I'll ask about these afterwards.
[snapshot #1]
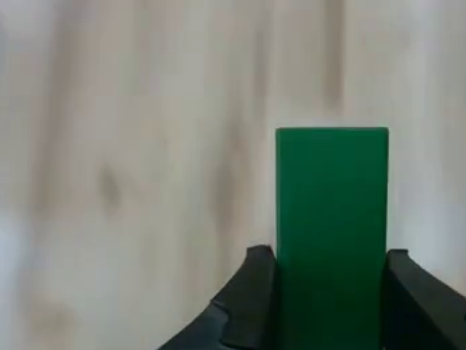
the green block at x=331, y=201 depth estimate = 3.5 inches
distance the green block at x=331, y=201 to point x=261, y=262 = 0.8 inches
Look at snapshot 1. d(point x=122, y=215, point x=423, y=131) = 6.4 inches
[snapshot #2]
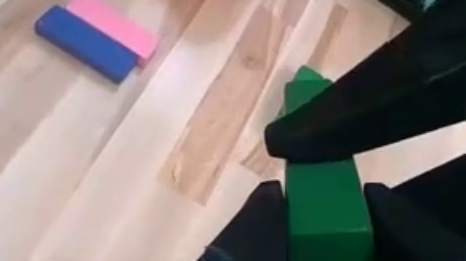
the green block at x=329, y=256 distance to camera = 3.4 inches
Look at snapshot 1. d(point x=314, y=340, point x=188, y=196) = 6.0 inches
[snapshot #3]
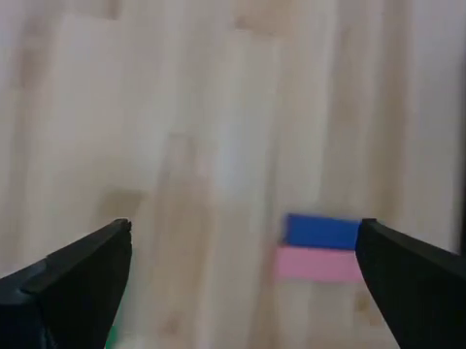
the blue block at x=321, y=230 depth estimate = 10.1 inches
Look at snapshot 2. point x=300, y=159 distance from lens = 4.2 inches
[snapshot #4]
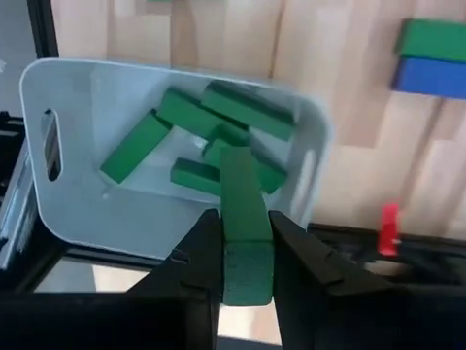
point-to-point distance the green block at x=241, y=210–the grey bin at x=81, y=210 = 8.3 inches
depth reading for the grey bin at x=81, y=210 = 10.4 inches
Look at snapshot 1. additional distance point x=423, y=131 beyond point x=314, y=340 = 4.8 inches
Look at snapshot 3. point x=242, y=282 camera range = 10.0 inches
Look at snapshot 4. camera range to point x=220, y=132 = 10.1 inches
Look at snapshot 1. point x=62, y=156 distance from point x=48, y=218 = 1.4 inches
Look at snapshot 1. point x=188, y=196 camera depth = 9.3 inches
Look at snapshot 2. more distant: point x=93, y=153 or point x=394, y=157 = Point x=394, y=157
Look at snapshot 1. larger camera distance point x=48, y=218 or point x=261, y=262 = Point x=48, y=218
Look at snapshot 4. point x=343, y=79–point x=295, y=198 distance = 4.0 inches
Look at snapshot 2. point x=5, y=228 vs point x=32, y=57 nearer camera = Point x=5, y=228
